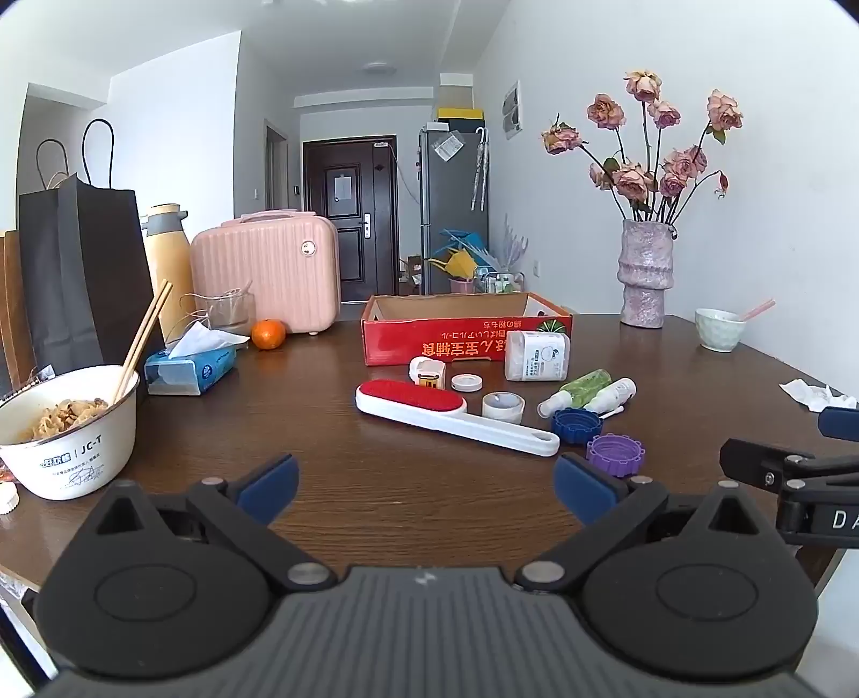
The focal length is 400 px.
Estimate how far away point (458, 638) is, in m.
0.045
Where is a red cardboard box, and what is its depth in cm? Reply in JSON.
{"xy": [457, 326], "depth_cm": 59.1}
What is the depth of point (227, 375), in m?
0.576
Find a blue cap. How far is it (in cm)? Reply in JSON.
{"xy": [574, 427], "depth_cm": 39.1}
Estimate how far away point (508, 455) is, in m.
0.366
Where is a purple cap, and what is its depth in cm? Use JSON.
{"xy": [616, 454], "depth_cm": 32.7}
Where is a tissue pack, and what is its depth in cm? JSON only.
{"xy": [192, 374], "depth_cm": 48.7}
